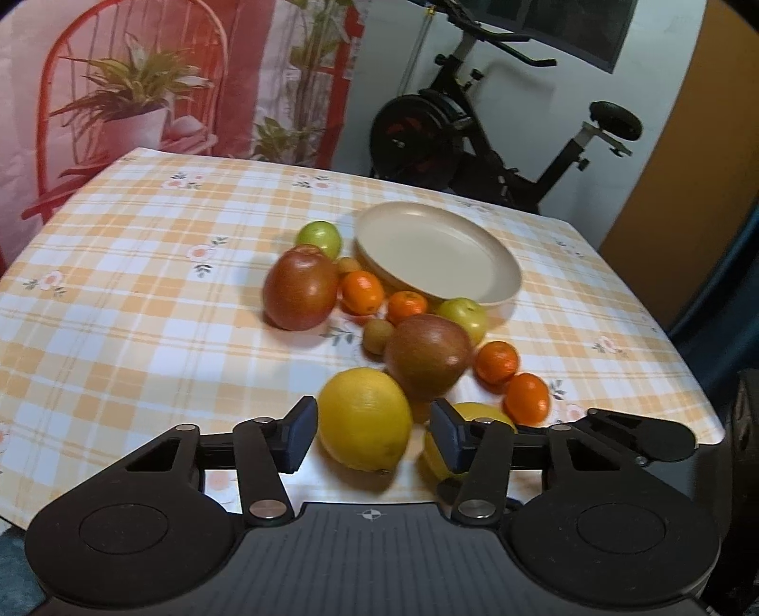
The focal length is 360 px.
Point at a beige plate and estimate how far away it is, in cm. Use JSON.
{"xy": [428, 249], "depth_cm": 40.6}
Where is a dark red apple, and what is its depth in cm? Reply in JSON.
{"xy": [301, 283], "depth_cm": 25.0}
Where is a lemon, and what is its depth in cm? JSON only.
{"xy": [365, 413], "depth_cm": 18.3}
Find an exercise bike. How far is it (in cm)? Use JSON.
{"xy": [420, 131], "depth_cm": 130.4}
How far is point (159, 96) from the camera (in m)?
0.472
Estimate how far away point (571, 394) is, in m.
0.299
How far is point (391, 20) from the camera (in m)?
1.143
